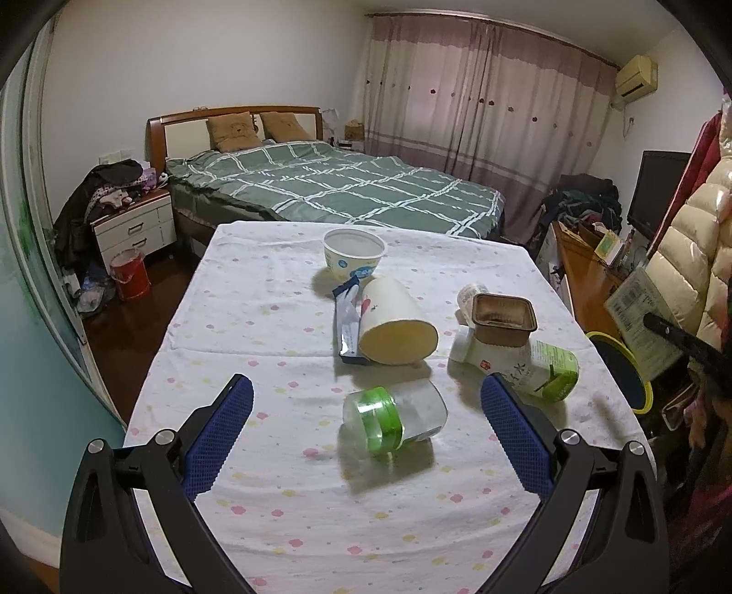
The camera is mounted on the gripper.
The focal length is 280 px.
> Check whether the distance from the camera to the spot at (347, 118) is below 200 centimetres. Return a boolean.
False
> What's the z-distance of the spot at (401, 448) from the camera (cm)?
The camera is 21.4 centimetres from the spot at (401, 448).
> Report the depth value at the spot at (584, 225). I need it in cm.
Roughly 155.8 centimetres from the viewpoint.
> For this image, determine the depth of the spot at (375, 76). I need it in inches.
Somewhere near 103.9 inches.
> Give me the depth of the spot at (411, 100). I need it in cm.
I'd estimate 262.6 centimetres.
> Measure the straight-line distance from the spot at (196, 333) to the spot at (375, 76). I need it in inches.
I get 144.5 inches.
